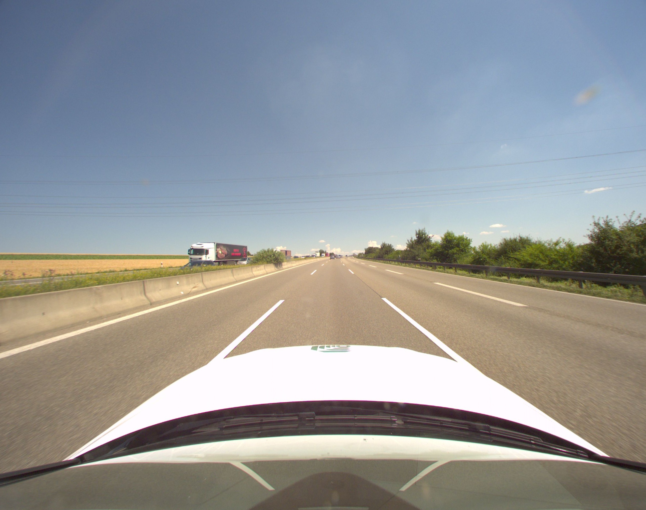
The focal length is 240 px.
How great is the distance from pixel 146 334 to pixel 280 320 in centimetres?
265

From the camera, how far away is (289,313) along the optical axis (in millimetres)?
6531

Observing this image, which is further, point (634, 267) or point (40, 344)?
point (634, 267)

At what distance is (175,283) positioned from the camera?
9.40 meters

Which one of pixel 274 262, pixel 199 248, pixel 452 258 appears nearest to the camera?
pixel 274 262

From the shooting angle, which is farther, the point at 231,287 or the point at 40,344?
the point at 231,287

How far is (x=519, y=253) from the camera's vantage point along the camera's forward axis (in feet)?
56.9

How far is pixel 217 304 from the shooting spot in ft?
25.3

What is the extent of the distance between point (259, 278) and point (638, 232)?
20151 millimetres

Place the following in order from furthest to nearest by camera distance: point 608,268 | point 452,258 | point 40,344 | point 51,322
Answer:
point 452,258
point 608,268
point 51,322
point 40,344

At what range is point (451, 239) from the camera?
92.4 feet

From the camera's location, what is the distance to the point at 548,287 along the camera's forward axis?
1047 cm

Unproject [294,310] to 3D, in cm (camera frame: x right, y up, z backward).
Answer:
(-93, -158, -679)

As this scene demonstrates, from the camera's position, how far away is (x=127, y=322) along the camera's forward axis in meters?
5.85

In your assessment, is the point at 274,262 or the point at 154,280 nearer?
the point at 154,280

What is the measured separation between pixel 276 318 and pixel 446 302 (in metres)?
5.33

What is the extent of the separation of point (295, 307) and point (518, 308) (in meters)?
6.25

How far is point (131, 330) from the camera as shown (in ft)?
16.9

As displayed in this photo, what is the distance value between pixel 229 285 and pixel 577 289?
15393 mm

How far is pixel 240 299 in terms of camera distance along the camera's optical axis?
8.66m

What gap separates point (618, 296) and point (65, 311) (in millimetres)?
15704

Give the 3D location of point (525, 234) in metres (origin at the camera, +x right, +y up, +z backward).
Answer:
(16.18, 1.50, -19.73)

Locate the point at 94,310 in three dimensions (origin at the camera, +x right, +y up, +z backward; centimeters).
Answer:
(-584, -142, -606)
